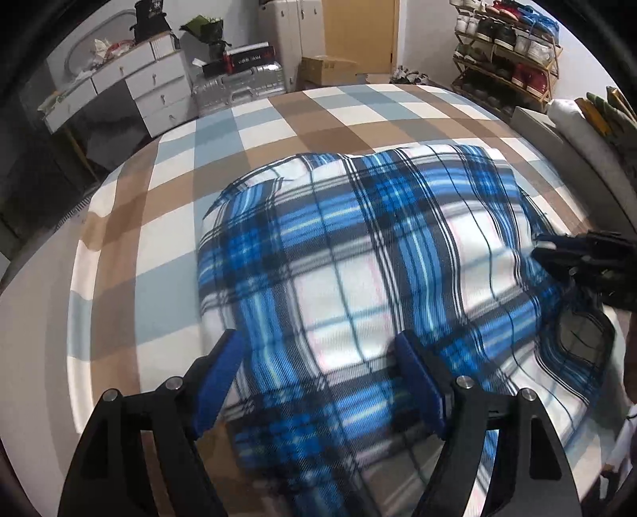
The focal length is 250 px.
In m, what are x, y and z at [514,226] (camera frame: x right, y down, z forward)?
(0.146, -0.036, 0.143)

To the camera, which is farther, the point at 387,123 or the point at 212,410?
the point at 387,123

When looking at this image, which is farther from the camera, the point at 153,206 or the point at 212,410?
the point at 153,206

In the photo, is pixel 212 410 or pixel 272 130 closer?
pixel 212 410

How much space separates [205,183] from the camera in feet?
0.749

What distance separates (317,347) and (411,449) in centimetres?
7.4

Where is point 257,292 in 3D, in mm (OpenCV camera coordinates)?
(-35, 10, 129)

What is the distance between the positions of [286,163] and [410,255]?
0.110m

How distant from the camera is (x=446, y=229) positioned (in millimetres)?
127

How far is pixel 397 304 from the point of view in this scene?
0.403 ft

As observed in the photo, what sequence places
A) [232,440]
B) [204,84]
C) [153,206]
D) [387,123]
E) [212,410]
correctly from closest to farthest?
1. [212,410]
2. [232,440]
3. [153,206]
4. [387,123]
5. [204,84]

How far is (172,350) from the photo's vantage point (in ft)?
0.455

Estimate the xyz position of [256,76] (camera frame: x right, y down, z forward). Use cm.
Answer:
(-31.6, -95.5, 87.5)

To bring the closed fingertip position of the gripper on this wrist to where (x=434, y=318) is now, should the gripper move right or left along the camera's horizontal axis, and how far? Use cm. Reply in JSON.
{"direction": "right", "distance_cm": 6.2}

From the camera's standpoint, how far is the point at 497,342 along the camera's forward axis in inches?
4.43

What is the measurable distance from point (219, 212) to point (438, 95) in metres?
0.494

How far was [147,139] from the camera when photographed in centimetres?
103.4

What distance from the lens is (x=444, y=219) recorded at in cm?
12.9

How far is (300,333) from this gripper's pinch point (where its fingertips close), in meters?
0.016

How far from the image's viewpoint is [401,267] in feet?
0.410

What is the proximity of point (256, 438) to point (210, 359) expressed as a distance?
0.053m

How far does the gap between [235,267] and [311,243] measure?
47mm

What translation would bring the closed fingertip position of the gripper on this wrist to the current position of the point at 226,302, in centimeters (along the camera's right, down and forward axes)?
(-5.4, -1.8, 0.1)

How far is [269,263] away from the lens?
132 millimetres

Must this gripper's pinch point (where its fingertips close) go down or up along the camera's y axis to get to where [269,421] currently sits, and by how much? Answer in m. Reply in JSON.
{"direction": "down", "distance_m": 0.038}

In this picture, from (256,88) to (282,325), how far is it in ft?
4.180

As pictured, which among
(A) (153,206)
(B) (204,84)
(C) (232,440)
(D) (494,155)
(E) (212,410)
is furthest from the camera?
(B) (204,84)
